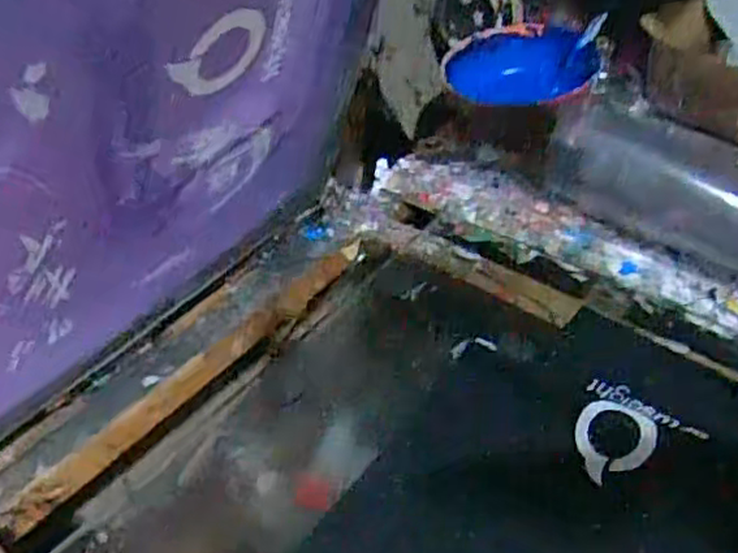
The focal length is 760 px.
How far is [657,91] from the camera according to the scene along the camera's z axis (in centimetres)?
80.8

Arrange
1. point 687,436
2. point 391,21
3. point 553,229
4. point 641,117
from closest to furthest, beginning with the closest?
point 687,436, point 553,229, point 641,117, point 391,21

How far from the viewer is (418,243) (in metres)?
0.757

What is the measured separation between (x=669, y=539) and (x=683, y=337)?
0.580 ft

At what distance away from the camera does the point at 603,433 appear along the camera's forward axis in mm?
553

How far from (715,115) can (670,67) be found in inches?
2.77

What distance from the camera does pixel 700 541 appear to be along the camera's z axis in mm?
515

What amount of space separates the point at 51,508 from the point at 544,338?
0.427 meters

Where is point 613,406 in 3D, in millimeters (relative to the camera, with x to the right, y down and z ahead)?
(185, 99, 561)

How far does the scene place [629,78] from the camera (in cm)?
80.6

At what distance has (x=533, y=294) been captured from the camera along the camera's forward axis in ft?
2.240

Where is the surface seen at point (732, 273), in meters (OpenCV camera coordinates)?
(0.316, -0.002, 0.639)

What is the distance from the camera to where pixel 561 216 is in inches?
28.82

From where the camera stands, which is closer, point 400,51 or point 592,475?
point 592,475

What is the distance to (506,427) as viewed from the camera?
1.937ft

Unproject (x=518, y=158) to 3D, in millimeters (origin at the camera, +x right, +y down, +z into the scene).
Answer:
(164, -129, 820)

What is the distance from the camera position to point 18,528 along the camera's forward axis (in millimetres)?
615

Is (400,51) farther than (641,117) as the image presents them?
Yes

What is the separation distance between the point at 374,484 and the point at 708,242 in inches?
14.35

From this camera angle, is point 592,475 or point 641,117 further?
point 641,117

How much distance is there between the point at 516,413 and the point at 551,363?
0.058m

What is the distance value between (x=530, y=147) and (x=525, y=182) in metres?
0.058

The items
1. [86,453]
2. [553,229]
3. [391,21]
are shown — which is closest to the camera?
[86,453]
